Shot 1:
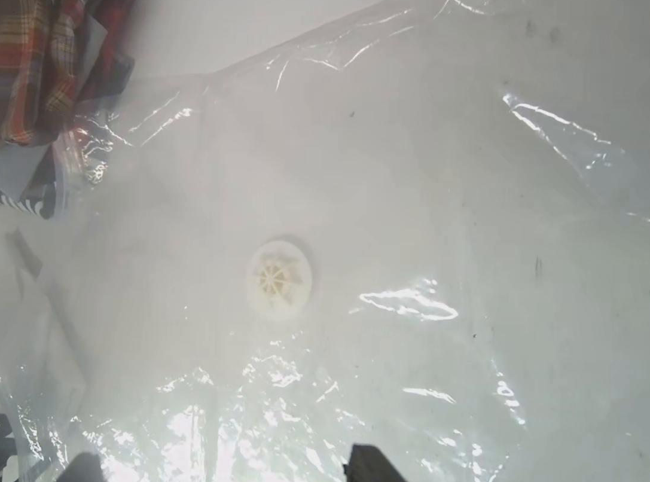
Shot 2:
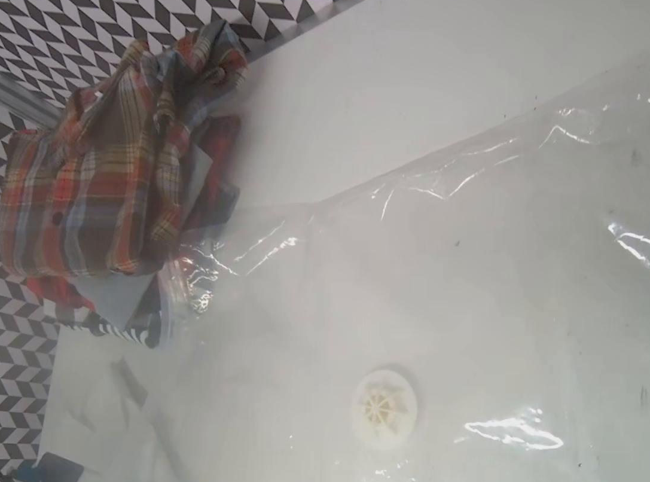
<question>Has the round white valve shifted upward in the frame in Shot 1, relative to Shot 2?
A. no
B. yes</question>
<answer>B</answer>
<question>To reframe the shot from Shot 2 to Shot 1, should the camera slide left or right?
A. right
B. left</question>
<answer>A</answer>
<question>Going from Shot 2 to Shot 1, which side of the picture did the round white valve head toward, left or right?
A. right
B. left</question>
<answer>B</answer>
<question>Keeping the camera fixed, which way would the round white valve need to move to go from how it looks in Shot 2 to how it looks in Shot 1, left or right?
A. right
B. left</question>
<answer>B</answer>
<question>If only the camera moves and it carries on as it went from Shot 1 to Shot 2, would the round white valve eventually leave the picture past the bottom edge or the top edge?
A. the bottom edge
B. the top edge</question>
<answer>A</answer>
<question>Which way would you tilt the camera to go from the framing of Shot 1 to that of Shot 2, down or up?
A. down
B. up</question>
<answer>B</answer>
